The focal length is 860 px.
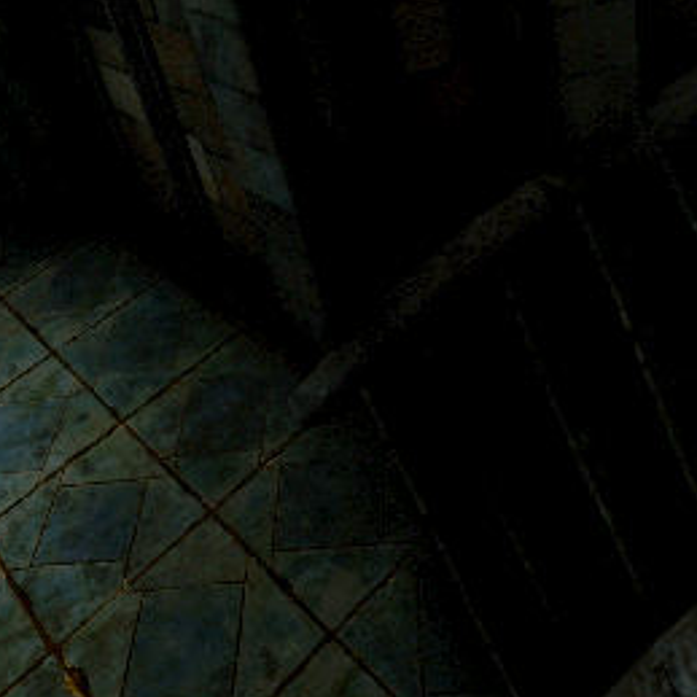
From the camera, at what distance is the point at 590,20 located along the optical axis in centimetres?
370

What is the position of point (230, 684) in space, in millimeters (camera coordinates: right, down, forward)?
(-537, 1379, 4128)

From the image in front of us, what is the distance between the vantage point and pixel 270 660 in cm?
417

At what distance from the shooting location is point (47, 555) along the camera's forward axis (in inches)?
188

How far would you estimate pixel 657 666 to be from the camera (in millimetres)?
3136

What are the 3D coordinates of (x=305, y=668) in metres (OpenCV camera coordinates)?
(-0.21, 1.30, 4.11)

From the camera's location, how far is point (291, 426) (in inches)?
198

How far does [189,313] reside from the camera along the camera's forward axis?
5.89 meters

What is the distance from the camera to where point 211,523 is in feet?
15.4

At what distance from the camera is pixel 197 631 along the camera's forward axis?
4324 millimetres

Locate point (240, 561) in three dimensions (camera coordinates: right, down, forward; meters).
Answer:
(-0.55, 0.97, 4.53)

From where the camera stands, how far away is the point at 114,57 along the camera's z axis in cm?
533
